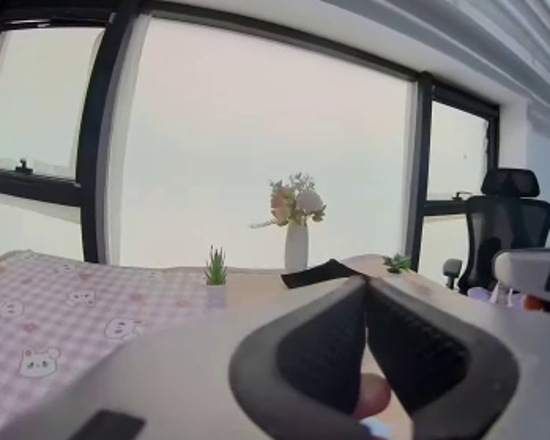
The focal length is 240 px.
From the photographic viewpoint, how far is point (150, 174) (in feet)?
3.710

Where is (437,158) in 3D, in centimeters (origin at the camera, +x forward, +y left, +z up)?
(128.5, -105.7, 37.8)

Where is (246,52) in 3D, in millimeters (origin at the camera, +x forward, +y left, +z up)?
(1041, 196, 801)

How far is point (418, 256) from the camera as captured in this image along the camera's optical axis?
133.4cm

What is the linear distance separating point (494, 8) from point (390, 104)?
0.818m

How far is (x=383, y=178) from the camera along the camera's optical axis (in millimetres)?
1294

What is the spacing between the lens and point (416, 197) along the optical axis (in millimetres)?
1251

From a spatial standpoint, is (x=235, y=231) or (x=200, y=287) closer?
(x=200, y=287)

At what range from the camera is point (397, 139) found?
1250 mm

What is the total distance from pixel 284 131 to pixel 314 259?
2.297ft

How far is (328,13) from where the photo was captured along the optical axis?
77.0cm

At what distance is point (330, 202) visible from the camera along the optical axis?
4.180 ft

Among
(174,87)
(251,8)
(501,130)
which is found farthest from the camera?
(501,130)

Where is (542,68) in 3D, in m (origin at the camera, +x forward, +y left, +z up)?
(0.732, -1.849, 1.020)

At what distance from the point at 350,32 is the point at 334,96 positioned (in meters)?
0.357

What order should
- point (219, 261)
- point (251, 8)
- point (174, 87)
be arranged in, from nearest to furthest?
point (219, 261) → point (251, 8) → point (174, 87)

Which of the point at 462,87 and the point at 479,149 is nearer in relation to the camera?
the point at 462,87

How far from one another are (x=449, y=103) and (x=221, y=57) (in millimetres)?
1467

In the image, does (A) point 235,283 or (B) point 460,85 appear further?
(B) point 460,85

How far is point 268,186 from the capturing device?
3.969 feet

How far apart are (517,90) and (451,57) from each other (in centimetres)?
82.2

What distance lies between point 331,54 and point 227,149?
2.423 ft

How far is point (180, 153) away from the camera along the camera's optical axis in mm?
1124
